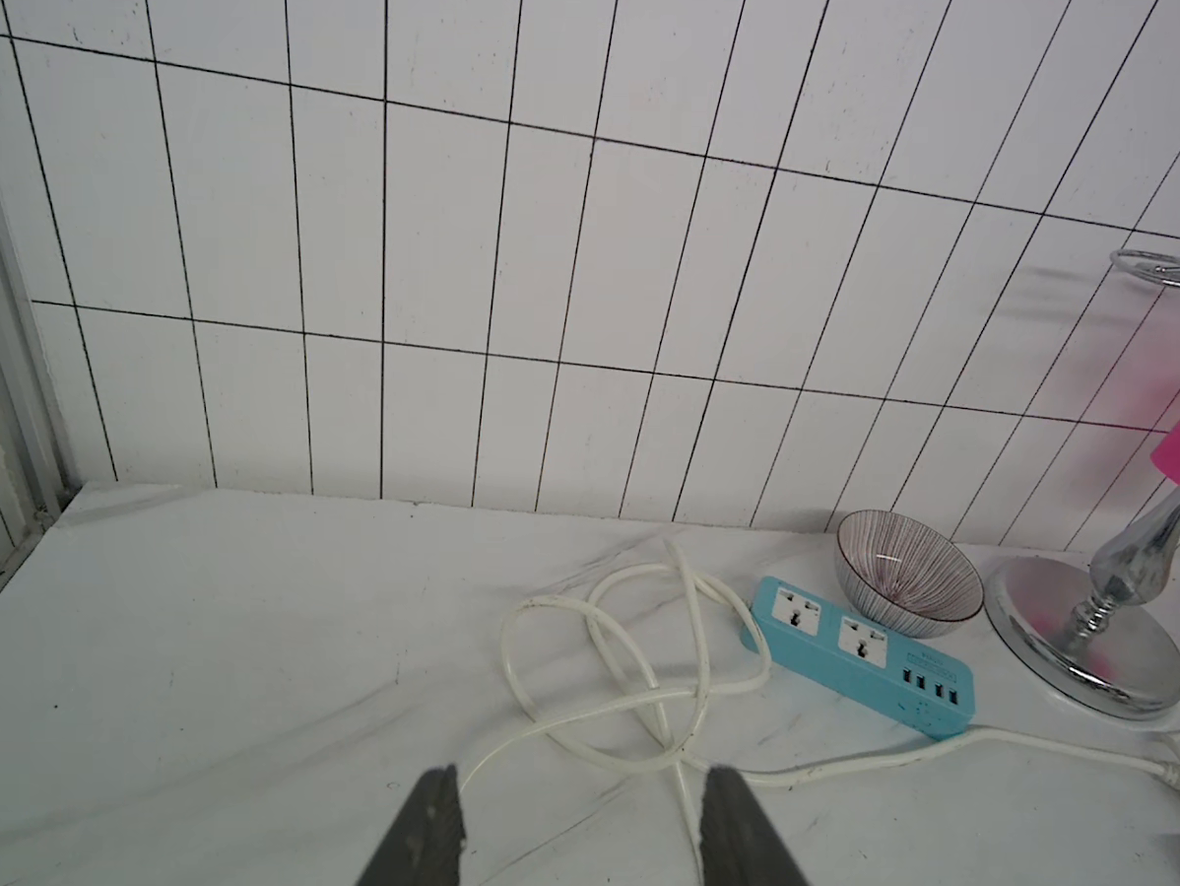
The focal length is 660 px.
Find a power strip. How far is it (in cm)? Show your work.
Position in the image: (825, 643)
Edges: (845, 695), (878, 624)
Size in pixels = sqrt((878 - 845)**2 + (695 - 624)**2) = 78 px
Real size ~ 5.5 cm
Depth = focal length * real size / size in pixels = 660 * 5.5 / 78 = 46.5 cm
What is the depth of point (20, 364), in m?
0.444
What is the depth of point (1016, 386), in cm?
56.8
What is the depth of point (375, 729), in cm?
39.6
